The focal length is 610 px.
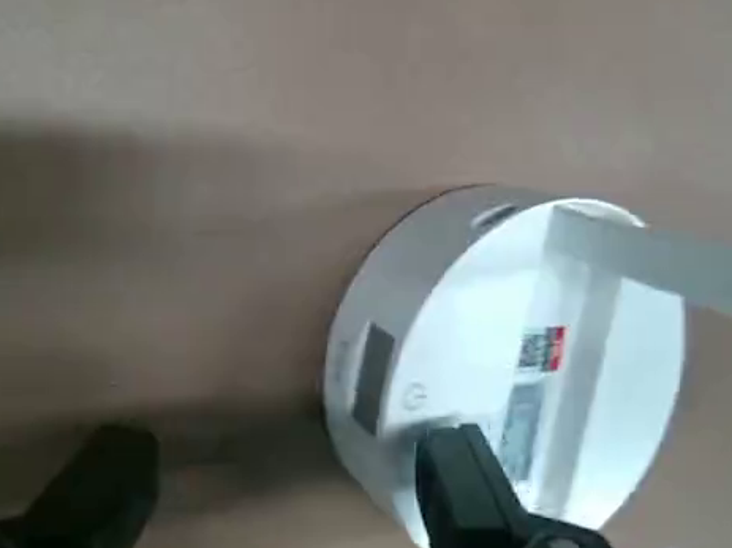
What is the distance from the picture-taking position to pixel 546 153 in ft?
0.696

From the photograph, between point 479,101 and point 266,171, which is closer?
point 266,171

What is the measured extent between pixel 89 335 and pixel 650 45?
21.4 centimetres

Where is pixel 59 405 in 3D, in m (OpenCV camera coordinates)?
(-0.078, 0.033, 0.152)

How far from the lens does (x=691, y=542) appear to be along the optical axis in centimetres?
31.0

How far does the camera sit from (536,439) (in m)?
0.201

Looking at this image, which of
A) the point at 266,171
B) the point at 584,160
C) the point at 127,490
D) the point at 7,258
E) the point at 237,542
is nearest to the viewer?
the point at 127,490

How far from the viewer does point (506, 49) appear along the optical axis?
0.640ft

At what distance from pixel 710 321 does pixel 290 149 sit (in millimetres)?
214

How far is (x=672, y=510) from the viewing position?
0.296 meters

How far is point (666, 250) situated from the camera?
14.1 centimetres

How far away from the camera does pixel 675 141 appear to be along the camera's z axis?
24.3 centimetres

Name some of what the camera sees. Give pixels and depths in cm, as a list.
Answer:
- switch (413, 397): 16.0 cm

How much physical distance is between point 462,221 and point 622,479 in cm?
10.7

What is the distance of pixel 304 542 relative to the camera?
19.8 cm

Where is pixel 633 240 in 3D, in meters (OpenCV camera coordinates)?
(0.064, -0.008, 0.149)

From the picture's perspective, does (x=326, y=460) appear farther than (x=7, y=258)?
Yes

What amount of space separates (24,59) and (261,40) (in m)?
0.057
